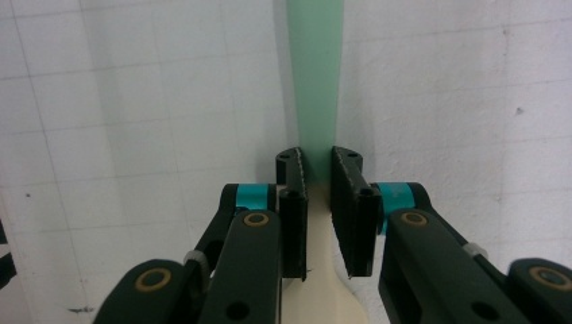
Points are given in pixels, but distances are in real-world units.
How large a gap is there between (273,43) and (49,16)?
0.078 metres

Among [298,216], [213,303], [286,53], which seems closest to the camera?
[213,303]

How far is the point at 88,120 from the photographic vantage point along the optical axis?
10.7cm

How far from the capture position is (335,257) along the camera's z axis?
0.101 metres

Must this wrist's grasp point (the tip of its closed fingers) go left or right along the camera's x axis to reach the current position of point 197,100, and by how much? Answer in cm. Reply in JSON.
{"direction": "left", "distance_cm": 4.0}

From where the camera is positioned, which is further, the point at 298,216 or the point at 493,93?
the point at 493,93

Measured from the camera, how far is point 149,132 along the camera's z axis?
107mm

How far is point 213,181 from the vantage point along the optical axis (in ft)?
0.362

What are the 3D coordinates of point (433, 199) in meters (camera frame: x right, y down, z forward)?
(0.055, 0.014, 0.109)

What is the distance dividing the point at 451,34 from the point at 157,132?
0.108 meters

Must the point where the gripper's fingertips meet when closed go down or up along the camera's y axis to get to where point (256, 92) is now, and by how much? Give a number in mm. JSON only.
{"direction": "up", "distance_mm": 31}

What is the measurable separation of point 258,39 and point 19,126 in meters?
0.094

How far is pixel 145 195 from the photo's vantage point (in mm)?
112

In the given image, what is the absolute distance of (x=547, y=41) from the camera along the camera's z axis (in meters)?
0.098

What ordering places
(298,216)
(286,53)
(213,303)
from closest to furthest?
(213,303)
(298,216)
(286,53)

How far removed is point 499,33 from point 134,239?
0.152 m

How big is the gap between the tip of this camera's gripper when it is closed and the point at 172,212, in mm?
54

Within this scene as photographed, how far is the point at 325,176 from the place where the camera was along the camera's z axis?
0.095 meters

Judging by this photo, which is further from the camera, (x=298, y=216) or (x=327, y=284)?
(x=327, y=284)

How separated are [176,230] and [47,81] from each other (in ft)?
0.232

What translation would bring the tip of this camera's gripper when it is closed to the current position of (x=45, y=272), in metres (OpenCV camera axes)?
(-0.108, 0.039, 0.007)

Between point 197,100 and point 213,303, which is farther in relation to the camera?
point 197,100

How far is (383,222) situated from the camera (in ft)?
0.244

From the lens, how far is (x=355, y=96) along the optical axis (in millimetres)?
103

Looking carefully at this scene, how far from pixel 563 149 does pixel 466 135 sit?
3.5cm

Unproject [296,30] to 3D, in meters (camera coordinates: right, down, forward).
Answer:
(0.003, -0.044, 0.099)

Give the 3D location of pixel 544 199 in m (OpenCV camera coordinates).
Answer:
(0.096, 0.014, 0.108)
